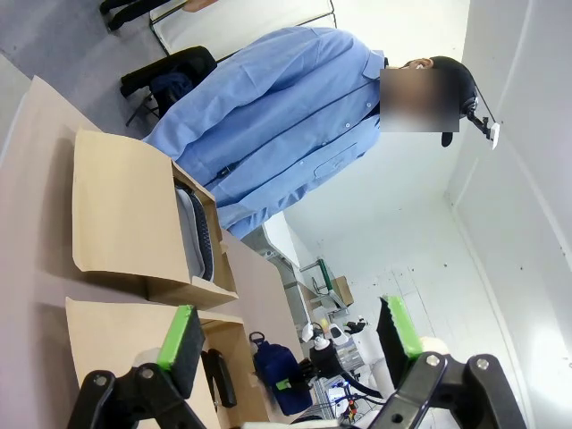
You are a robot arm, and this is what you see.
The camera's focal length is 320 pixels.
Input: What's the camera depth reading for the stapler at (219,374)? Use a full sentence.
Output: The estimated depth of the stapler at (219,374) from the camera is 0.53 m.
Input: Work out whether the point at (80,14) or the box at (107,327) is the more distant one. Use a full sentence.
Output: Measured from the camera, the farther of the point at (80,14) and the box at (107,327) is the point at (80,14).
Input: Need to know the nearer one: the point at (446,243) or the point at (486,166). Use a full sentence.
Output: Of the point at (446,243) and the point at (486,166), the shallower in depth is the point at (486,166).
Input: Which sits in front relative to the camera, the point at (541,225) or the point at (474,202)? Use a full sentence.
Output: Looking at the point at (541,225) and the point at (474,202), the camera sits closer to the point at (541,225).
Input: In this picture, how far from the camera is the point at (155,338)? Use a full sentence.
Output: The point at (155,338) appears at a camera distance of 0.35 m.
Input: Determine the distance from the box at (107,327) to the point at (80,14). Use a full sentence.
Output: As the crow flies, the box at (107,327) to the point at (80,14) is 2.31 m.
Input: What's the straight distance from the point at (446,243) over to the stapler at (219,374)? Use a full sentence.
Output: The distance from the point at (446,243) to the stapler at (219,374) is 3.94 m.
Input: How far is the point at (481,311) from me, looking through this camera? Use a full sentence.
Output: The depth of the point at (481,311) is 3.30 m.
